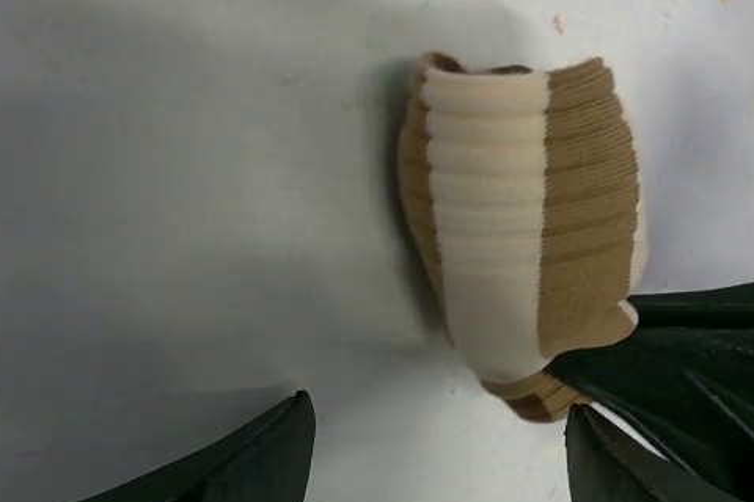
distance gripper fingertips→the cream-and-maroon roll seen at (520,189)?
The cream-and-maroon roll seen at (520,189) lies roughly 5.7 centimetres from the fingertips.
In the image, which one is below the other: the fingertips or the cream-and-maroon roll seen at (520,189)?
In the image, the fingertips are below the cream-and-maroon roll seen at (520,189).
